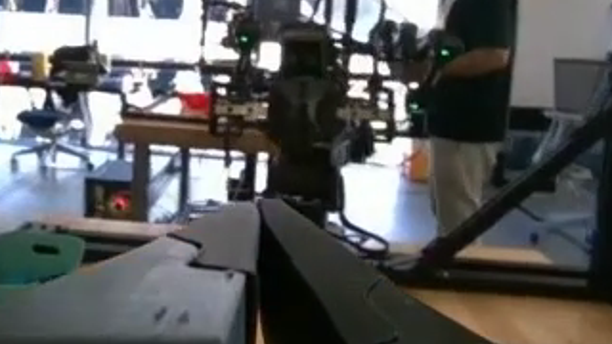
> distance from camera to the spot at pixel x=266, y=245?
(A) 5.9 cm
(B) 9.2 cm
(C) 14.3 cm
B
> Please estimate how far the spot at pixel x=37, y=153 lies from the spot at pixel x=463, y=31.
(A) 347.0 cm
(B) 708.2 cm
A
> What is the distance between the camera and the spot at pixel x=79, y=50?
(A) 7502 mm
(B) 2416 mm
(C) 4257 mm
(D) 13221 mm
C
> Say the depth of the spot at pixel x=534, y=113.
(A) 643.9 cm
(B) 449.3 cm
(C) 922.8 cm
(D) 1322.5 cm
B
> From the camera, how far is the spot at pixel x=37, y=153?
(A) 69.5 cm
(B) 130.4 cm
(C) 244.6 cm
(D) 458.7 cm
D
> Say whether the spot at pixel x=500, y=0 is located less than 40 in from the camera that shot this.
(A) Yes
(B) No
B
